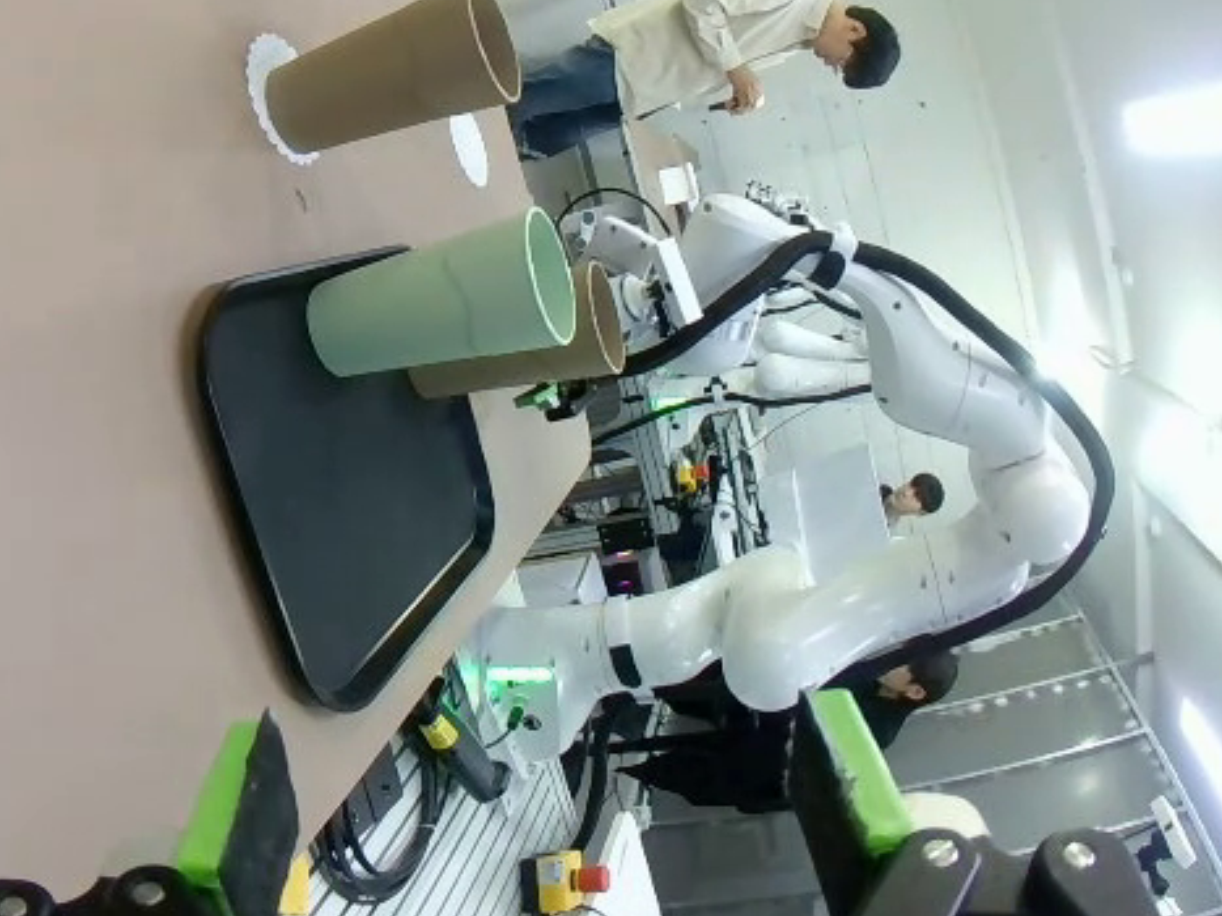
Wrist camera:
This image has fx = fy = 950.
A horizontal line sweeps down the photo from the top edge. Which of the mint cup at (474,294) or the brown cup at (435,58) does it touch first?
the brown cup

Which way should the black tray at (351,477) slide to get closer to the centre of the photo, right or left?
right

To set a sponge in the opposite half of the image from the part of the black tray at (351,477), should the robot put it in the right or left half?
right

